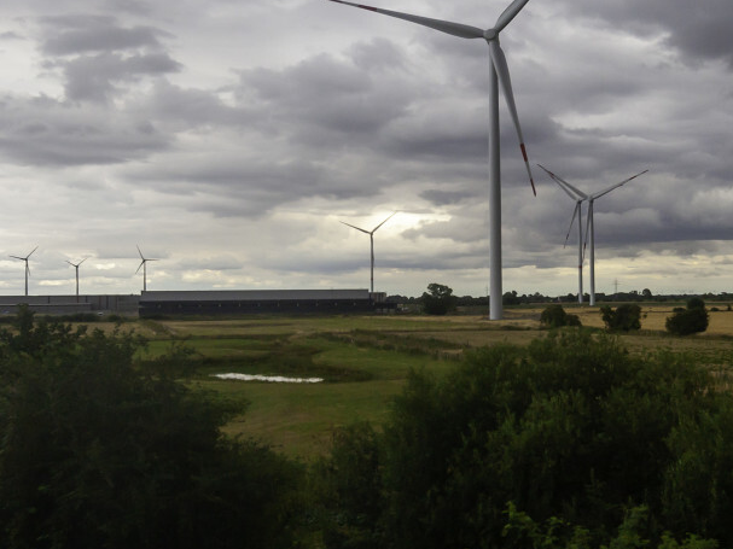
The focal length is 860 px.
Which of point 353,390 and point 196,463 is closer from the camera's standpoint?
point 196,463

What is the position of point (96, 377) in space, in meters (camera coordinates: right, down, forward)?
(-5.41, 2.06, 18.64)

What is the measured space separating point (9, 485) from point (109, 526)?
2.15 m

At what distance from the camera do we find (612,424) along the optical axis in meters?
17.1

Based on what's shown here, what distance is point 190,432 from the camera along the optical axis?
1864cm

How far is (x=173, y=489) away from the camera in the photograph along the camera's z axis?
58.7ft

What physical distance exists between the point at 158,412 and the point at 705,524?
35.6ft

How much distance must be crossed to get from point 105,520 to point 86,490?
2.20 feet

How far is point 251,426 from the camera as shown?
139ft

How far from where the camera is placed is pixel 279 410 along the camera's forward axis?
47478 millimetres

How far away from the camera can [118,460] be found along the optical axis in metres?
17.4

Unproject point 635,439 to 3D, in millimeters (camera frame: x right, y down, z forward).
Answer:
(5443, 3342, 16974)

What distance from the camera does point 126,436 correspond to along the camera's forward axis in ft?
58.6

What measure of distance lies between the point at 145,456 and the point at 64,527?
72.7 inches

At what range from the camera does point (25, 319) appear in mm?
22559

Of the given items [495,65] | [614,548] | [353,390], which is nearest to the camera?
[614,548]

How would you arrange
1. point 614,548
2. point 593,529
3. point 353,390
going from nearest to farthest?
point 614,548, point 593,529, point 353,390

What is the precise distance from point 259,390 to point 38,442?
40.6m

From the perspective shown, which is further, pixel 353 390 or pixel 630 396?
pixel 353 390

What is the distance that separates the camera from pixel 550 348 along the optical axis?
20220 millimetres

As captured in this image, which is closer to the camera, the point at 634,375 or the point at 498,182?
the point at 634,375

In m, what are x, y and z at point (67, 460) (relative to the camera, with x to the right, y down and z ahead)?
(-5.57, 3.50, 17.51)

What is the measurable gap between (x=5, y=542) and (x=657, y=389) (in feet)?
42.7
